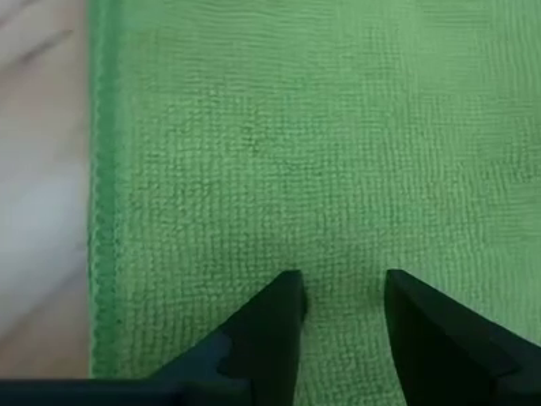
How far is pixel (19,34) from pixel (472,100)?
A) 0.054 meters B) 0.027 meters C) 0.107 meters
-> C)
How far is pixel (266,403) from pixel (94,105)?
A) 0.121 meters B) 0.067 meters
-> B)
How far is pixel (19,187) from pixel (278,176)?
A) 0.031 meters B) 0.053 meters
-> B)
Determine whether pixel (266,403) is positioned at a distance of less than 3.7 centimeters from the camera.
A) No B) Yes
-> A)
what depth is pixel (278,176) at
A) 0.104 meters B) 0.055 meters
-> A)
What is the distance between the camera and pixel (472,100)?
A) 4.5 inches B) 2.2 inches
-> A)
